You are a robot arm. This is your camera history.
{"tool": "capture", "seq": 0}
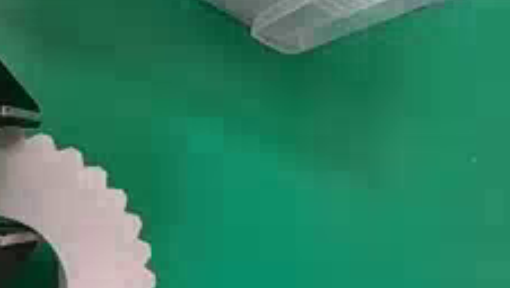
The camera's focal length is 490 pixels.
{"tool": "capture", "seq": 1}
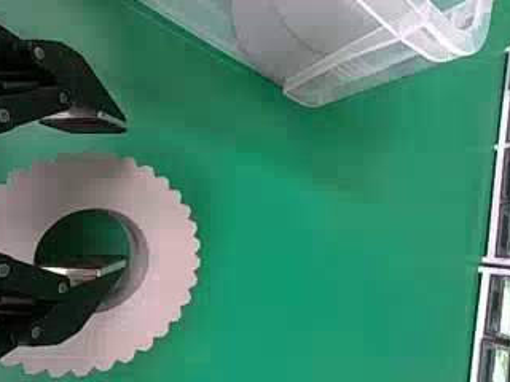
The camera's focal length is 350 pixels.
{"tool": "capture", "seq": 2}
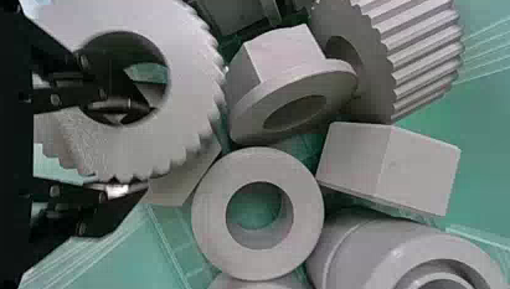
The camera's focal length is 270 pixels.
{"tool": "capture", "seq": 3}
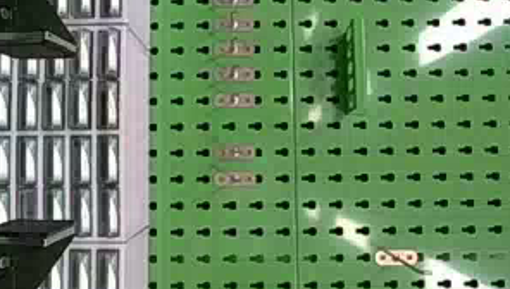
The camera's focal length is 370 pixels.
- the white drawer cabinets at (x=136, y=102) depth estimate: 62.5 cm
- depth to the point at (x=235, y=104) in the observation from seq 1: 26.8 cm
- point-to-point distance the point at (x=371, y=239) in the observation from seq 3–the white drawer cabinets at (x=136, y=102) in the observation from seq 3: 49.6 cm
